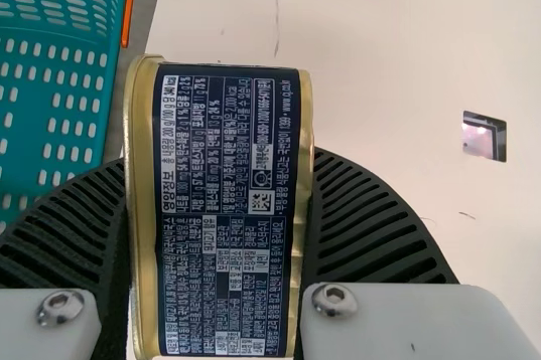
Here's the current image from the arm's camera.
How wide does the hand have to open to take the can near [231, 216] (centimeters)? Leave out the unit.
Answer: 4.7
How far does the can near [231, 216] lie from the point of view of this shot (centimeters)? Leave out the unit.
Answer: 10.4
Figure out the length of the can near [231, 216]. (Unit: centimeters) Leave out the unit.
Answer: 8.2
